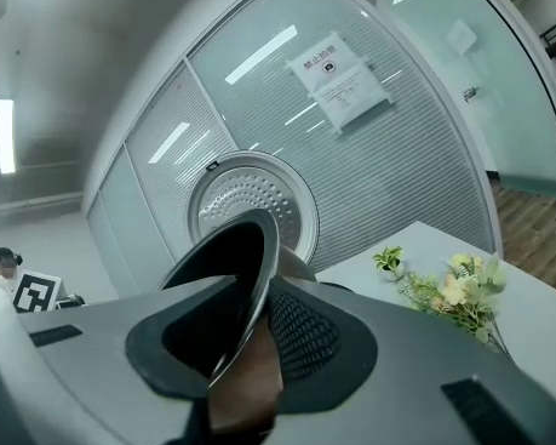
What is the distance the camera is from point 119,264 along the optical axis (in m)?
2.040

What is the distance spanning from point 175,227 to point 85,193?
2346 millimetres

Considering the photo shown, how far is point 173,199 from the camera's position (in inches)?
51.52

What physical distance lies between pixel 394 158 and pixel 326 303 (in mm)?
961

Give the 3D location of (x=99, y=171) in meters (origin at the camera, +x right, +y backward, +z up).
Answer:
(-2.307, -1.652, 0.566)

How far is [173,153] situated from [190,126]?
267mm

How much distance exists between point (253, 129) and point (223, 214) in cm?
79.5

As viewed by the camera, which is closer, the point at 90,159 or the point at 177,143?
the point at 177,143

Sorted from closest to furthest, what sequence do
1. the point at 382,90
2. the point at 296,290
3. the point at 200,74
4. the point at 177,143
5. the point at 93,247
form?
the point at 296,290, the point at 382,90, the point at 200,74, the point at 177,143, the point at 93,247

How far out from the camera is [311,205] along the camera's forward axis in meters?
0.296

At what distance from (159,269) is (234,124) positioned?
1610 millimetres

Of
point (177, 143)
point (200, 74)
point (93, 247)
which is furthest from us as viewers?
point (93, 247)

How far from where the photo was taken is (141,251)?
66.83 inches

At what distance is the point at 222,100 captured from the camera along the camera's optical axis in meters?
0.941

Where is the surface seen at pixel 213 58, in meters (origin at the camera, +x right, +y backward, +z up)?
(-0.406, -0.863, 1.081)

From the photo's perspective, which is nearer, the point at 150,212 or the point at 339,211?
the point at 339,211

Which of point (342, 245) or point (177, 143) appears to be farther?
point (177, 143)

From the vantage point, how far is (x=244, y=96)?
0.898 metres

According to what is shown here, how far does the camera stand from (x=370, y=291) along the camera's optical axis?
496 millimetres

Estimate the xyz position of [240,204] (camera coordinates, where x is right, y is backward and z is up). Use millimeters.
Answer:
(-70, -335, 33)

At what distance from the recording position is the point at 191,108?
1.024 meters

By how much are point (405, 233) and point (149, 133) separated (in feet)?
6.138

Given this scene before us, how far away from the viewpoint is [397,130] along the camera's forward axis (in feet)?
2.452
